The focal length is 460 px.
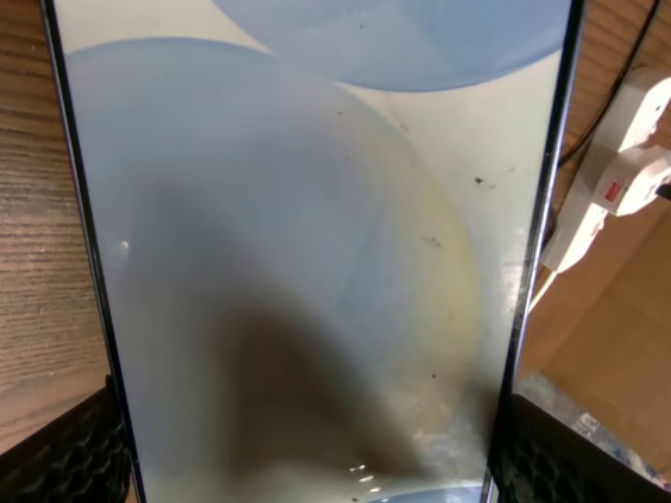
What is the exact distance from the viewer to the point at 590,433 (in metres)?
0.859

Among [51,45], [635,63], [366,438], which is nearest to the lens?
[51,45]

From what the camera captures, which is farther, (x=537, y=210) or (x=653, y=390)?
(x=653, y=390)

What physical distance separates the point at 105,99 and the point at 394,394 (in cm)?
6.9

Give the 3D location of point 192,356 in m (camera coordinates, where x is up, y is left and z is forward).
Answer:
(-0.019, 0.026, 0.080)

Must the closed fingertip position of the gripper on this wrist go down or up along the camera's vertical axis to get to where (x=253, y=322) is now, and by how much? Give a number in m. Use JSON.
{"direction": "up", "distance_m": 0.022}

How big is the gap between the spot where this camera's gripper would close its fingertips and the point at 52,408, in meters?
0.168

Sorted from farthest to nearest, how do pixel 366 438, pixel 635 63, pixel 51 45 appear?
pixel 635 63
pixel 366 438
pixel 51 45

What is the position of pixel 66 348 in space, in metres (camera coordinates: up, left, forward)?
(-0.041, 0.114, 0.186)

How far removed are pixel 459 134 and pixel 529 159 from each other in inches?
0.47

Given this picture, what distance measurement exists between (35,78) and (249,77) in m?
0.100

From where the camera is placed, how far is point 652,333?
0.780 meters

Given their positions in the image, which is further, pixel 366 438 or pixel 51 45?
pixel 366 438

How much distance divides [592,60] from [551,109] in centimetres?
30.8

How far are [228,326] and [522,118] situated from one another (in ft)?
0.190

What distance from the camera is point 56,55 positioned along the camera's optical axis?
6.2 centimetres

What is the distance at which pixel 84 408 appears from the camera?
77 mm

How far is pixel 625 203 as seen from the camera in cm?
38.6

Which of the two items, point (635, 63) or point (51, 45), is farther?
point (635, 63)

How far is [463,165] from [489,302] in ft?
0.080

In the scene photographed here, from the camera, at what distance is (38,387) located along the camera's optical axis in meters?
0.189

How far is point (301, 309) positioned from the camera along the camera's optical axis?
78 millimetres

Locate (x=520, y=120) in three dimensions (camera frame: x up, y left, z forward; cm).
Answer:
(2.0, -2.8, 6.9)

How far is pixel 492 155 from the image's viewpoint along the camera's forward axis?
7.0 cm

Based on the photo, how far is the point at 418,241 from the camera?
0.075 metres

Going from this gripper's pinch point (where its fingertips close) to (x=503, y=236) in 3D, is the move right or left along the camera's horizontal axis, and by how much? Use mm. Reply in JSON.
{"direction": "right", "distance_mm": 32}

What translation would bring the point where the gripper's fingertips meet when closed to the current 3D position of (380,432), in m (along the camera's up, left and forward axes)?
(-0.001, -0.013, -0.007)
